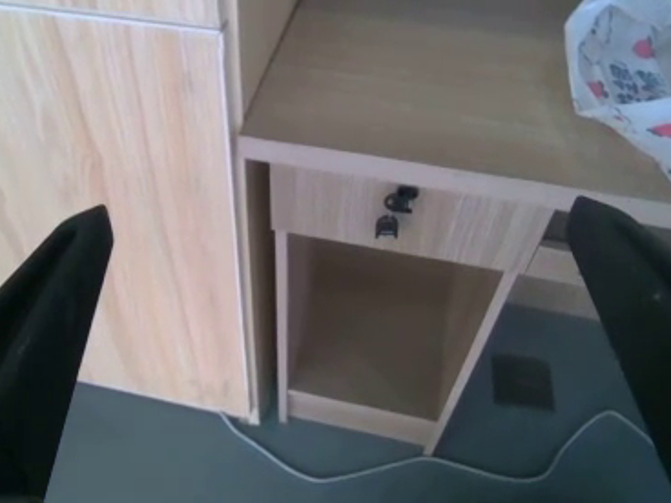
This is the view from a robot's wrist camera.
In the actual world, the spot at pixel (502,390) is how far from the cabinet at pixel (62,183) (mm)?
831
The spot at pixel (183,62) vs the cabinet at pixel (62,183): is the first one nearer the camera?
Yes.
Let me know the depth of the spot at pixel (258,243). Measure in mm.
713
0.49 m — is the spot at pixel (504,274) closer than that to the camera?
No.
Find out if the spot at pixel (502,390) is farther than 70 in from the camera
No.
